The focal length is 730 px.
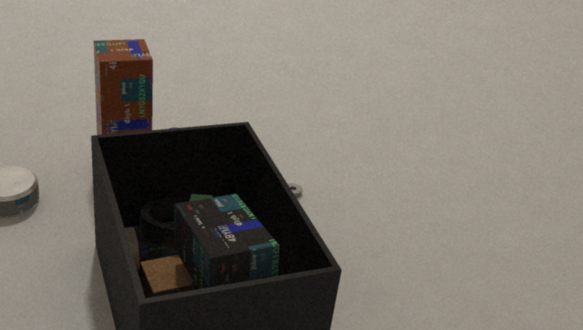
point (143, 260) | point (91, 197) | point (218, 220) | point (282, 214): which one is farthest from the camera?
point (91, 197)

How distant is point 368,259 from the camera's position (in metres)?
1.016

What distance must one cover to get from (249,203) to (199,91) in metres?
0.470

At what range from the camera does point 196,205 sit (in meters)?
0.826

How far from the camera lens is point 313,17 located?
5.810 ft

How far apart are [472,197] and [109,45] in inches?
23.88

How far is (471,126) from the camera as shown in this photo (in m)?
1.386

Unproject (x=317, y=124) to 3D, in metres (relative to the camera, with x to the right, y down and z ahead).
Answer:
(0.048, -0.072, 1.324)

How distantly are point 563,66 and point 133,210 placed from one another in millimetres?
1139

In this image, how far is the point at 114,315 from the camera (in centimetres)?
85.4

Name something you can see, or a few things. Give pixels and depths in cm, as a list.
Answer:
- box (123, 86): 102.2 cm

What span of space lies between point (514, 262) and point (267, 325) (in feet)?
1.527

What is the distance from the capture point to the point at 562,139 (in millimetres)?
1382

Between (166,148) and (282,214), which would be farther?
(166,148)

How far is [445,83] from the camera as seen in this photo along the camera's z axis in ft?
5.035

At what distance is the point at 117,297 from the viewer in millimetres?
803

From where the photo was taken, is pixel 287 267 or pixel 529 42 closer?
pixel 287 267

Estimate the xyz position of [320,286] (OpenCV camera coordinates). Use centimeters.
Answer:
(2.9, 12.1, 73.0)
